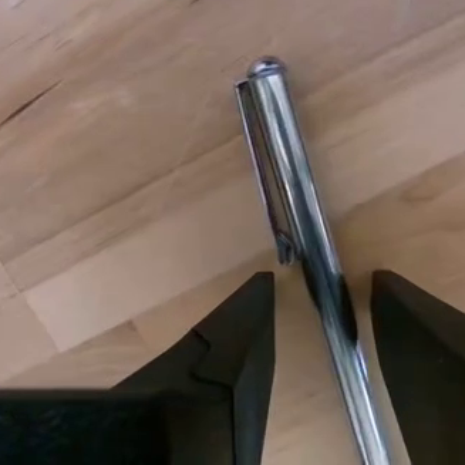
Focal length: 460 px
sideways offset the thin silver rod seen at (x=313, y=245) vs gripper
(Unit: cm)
0.3 centimetres left
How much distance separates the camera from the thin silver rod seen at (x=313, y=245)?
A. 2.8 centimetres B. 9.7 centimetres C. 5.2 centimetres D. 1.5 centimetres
B. 9.7 centimetres
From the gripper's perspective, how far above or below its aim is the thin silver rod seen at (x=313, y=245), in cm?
1.6 centimetres up
